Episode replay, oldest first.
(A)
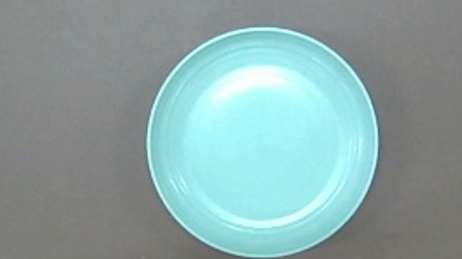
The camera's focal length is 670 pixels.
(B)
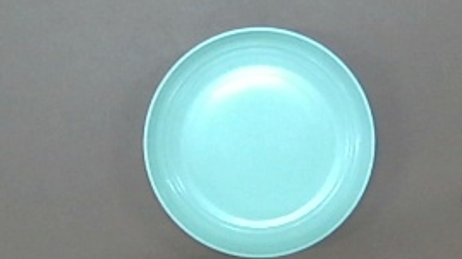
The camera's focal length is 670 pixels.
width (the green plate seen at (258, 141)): 19.8cm
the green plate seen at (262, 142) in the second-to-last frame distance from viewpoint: 58.8cm
